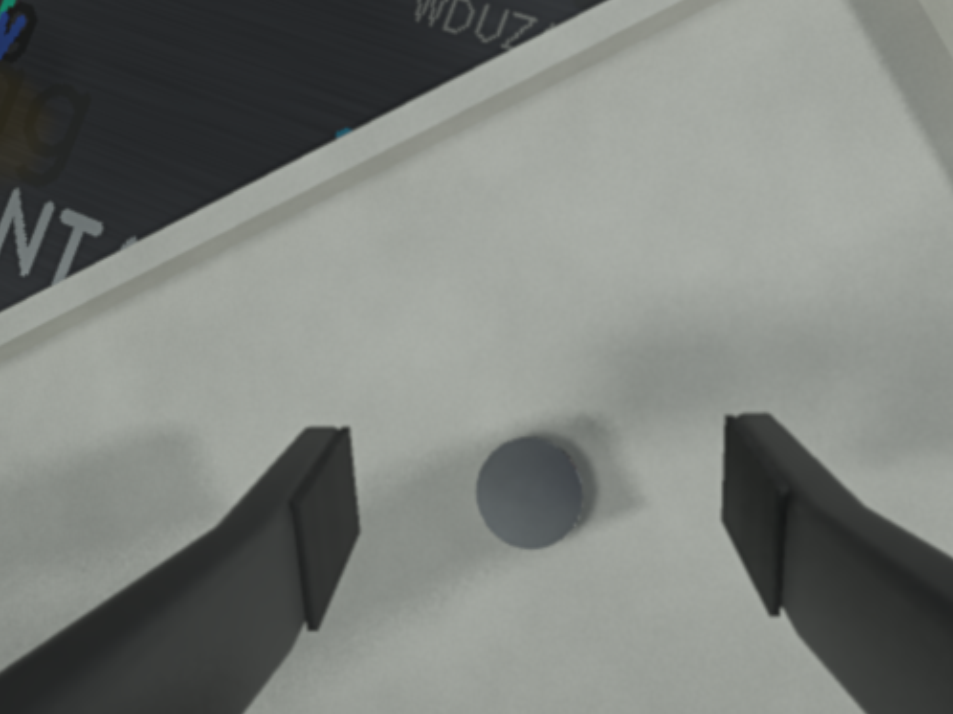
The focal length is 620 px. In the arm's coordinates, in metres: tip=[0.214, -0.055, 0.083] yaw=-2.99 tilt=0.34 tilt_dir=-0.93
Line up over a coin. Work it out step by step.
Coin: pixel (529, 492)
Going straight down, the gripper lands at: (555, 449)
Error right in the image ≈ -0.005 m
Error up in the image ≈ -0.009 m
Image right, in the arm's axes = (cos(yaw), sin(yaw)) = (cos(-2.99), sin(-2.99)) = (-0.989, -0.151)
Image up, in the arm's axes = (-sin(yaw), cos(yaw)) = (0.151, -0.989)
Move = error right * image right + error up * image up = -0.005 * (-0.989, -0.151) + (-0.009) * (0.151, -0.989) = (0.004, 0.010) m
Goal = tip + move = (0.214, -0.055) + (0.004, 0.010) = (0.218, -0.045) m
Distance to move = sqrt(0.004^2 + 0.010^2) = 0.011 m
Lined up already (within 0.02 m)? 0.011 < 0.02, so yes
